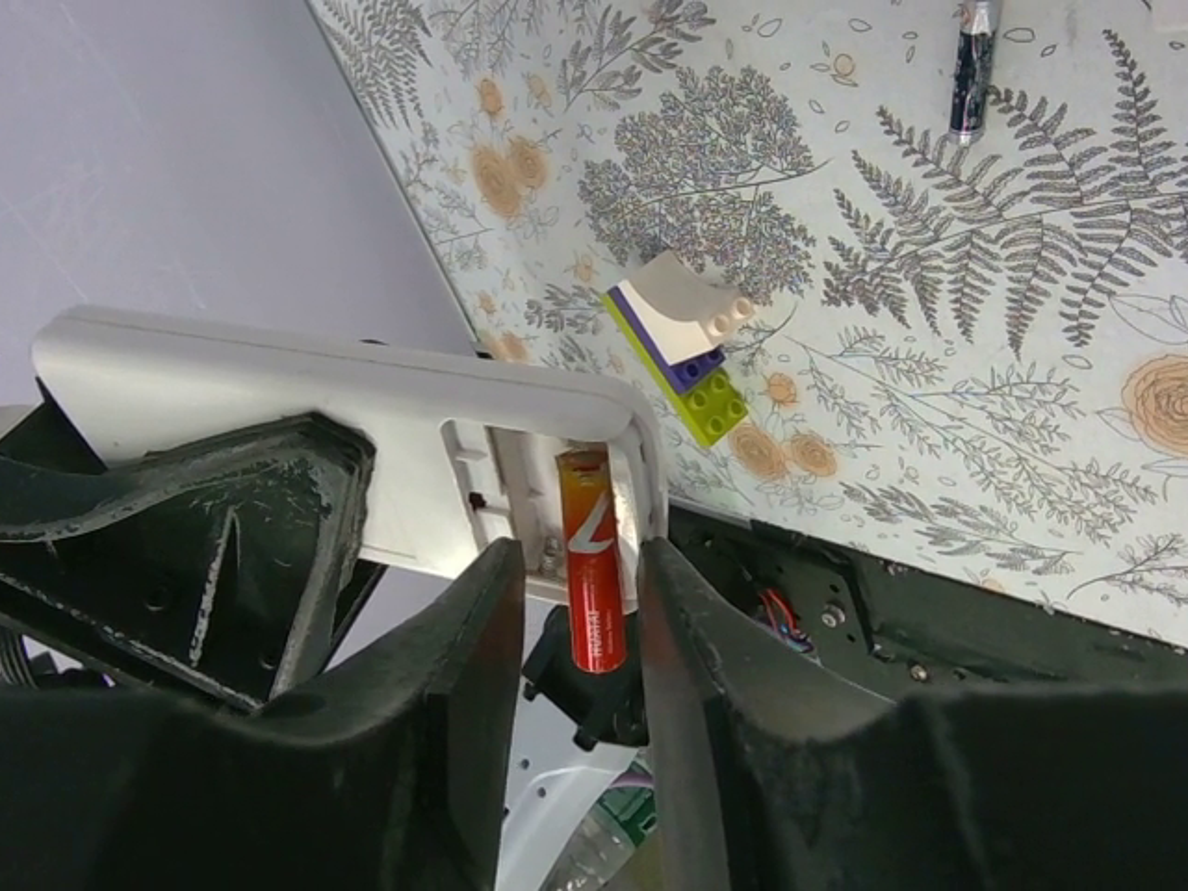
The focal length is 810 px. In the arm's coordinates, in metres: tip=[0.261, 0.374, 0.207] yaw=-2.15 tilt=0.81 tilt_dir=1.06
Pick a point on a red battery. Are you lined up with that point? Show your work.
Red battery: pixel (593, 567)
Where the gripper would land if lowered straight down: (580, 553)
Error right in the picture ≈ 0.005 m
Error up in the picture ≈ 0.002 m
Picture right, in the arm's axes = (cos(yaw), sin(yaw)) = (cos(-2.15), sin(-2.15)) = (-0.547, -0.837)
Picture up, in the arm's axes = (-sin(yaw), cos(yaw)) = (0.837, -0.547)
Move = error right × picture right + error up × picture up = 0.005 × (-0.547, -0.837) + 0.002 × (0.837, -0.547) = (-0.001, -0.005) m
Target = tip + move = (0.261, 0.374) + (-0.001, -0.005) = (0.260, 0.369) m
Length of the move = √((-0.001)² + (-0.005)²) = 0.005 m
Lined up (within 0.02 m)? 0.005 < 0.02, so yes
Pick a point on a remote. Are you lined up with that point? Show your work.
Remote: pixel (348, 418)
Where the gripper would land if lowered straight down: (580, 553)
Error right in the picture ≈ -0.041 m
Error up in the picture ≈ 0.020 m
Picture right, in the arm's axes = (cos(yaw), sin(yaw)) = (cos(-2.15), sin(-2.15)) = (-0.547, -0.837)
Picture up, in the arm's axes = (-sin(yaw), cos(yaw)) = (0.837, -0.547)
Move = error right × picture right + error up × picture up = -0.041 × (-0.547, -0.837) + 0.020 × (0.837, -0.547) = (0.039, 0.023) m
Target = tip + move = (0.261, 0.374) + (0.039, 0.023) = (0.300, 0.397) m
Length of the move = √(0.039² + 0.023²) = 0.045 m
Lined up (within 0.02 m)? 0.045 ≥ 0.02, so no
